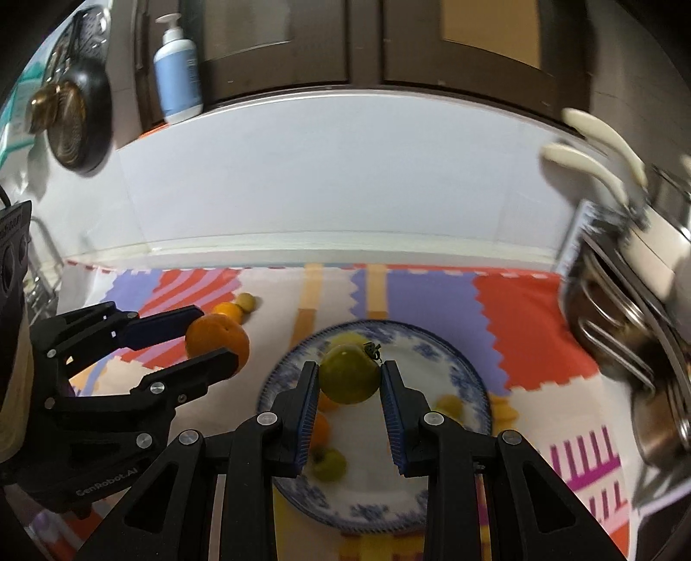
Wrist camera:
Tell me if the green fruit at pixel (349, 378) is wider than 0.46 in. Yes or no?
yes
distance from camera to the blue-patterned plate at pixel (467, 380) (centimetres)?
approximately 23.9 cm
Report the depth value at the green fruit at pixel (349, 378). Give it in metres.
approximately 0.110 m
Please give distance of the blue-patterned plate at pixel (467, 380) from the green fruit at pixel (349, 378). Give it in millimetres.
approximately 181 mm
